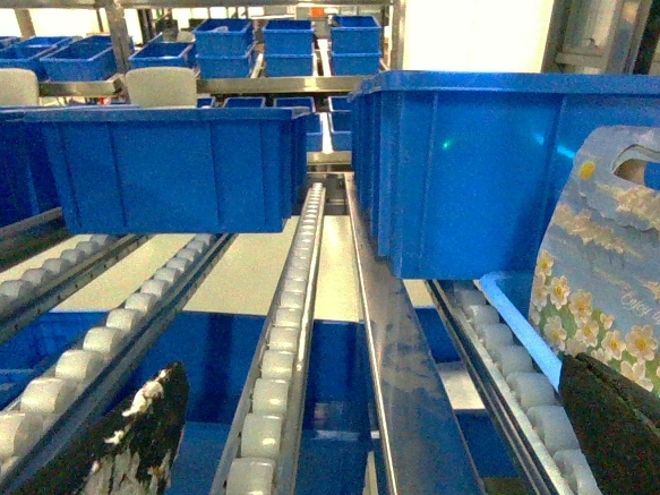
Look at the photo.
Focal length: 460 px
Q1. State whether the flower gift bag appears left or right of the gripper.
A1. The flower gift bag is positioned to the gripper's right.

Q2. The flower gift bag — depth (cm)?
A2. Looking through the camera, the flower gift bag is about 25.0 cm away.

